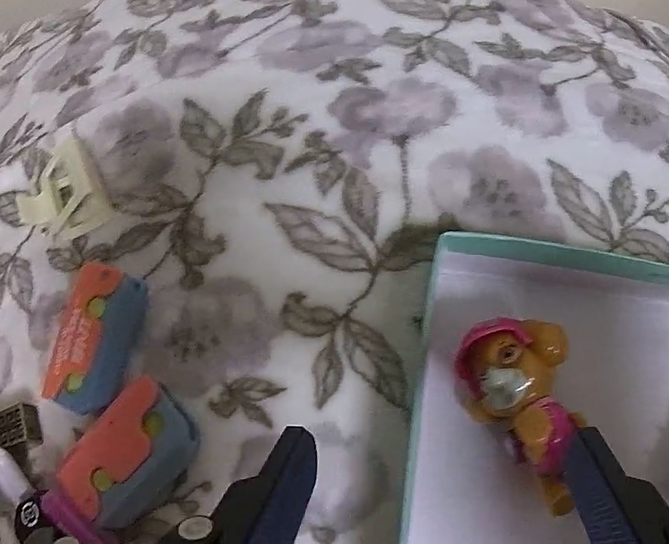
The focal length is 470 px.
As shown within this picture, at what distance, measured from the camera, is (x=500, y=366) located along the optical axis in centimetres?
15.8

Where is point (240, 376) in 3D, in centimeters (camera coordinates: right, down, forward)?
(-4.3, 4.5, 20.4)

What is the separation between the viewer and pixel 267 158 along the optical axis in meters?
0.25

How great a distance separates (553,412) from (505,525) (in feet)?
0.20

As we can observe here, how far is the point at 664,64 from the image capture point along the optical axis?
264 mm

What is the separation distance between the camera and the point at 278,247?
22.6 cm

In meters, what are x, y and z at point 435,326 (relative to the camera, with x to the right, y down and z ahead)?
(0.043, 0.024, 0.200)

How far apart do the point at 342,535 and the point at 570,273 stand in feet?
0.50

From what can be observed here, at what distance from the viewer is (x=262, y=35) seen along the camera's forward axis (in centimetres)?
29.2

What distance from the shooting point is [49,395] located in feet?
0.62

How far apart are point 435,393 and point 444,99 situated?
6.52 inches

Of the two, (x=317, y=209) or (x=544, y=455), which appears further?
(x=317, y=209)

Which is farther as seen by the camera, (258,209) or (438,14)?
(438,14)

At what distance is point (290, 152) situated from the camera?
9.74 inches

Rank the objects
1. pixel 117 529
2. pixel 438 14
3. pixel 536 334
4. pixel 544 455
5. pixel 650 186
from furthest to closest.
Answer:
1. pixel 438 14
2. pixel 650 186
3. pixel 117 529
4. pixel 536 334
5. pixel 544 455

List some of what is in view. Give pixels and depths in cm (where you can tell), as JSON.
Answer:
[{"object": "floral bedspread", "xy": [364, 94], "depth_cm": 26.1}, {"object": "cream clip", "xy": [64, 198], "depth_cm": 23.5}, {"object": "toy car", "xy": [38, 529]}]

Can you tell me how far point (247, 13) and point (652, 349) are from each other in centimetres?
33.6

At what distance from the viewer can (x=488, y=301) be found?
7.93 inches
